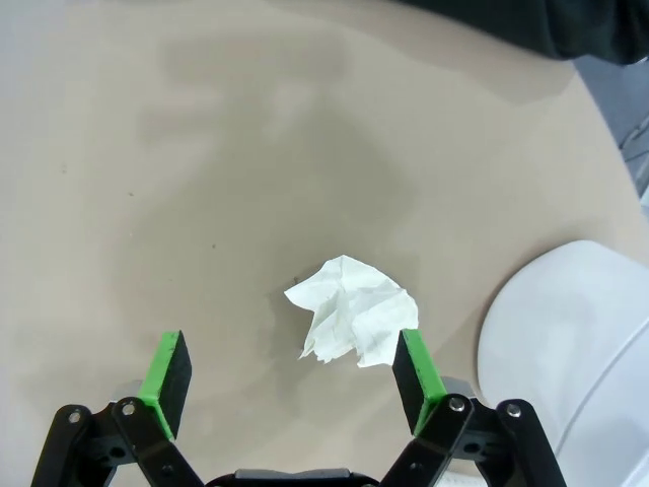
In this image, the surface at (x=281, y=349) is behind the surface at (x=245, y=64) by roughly five centimetres.
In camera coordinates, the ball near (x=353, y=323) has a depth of seventeen centimetres.
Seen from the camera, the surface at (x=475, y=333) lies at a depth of twenty-two centimetres.
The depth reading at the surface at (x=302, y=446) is twenty-two centimetres.
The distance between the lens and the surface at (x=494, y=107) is seventeen centimetres.
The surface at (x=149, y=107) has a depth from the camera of fourteen centimetres.
